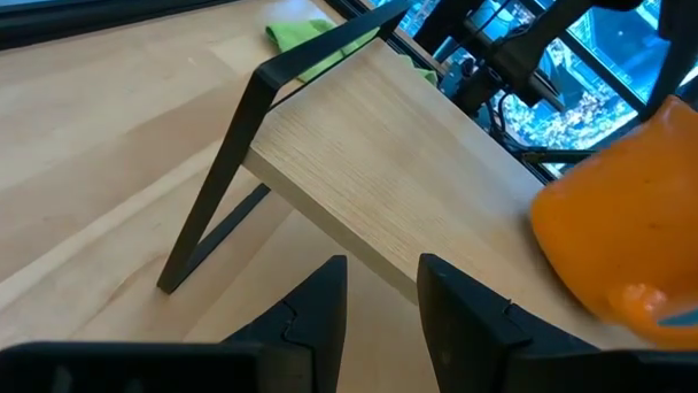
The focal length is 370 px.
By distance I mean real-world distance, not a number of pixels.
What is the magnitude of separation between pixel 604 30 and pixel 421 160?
338.2 centimetres

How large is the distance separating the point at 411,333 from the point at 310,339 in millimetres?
308

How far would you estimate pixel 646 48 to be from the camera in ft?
8.797

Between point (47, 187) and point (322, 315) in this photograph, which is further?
point (47, 187)

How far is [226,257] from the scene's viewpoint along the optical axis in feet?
0.930

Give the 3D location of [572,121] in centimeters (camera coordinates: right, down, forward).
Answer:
(182.0, -61.3, 302.1)

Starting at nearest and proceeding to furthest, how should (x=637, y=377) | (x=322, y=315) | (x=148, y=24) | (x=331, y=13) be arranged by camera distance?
1. (x=637, y=377)
2. (x=322, y=315)
3. (x=148, y=24)
4. (x=331, y=13)

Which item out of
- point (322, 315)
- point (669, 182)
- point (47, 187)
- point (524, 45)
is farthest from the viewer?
point (524, 45)

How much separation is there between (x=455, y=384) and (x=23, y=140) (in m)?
0.312

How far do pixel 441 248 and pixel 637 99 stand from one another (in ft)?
11.235

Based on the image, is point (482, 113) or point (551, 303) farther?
point (482, 113)

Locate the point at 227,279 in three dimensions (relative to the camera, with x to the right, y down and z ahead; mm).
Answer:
(-90, 62, 274)

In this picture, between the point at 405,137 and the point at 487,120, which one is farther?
the point at 487,120

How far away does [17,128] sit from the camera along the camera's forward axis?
0.255 metres

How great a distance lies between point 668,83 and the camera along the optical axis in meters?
0.244

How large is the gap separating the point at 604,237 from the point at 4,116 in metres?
0.392

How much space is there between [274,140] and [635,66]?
11.428ft

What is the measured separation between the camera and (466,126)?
303 millimetres

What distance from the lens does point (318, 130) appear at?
0.604ft

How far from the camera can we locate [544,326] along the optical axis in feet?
0.207

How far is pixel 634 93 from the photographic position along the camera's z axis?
2.777m

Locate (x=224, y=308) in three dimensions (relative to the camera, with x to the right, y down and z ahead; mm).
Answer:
(-88, 79, 260)

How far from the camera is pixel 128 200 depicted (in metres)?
0.269
